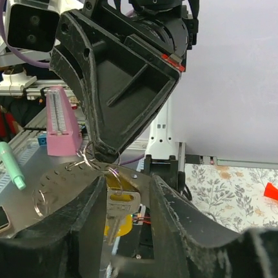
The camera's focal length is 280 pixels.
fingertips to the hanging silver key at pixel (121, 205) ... 1.7 cm.
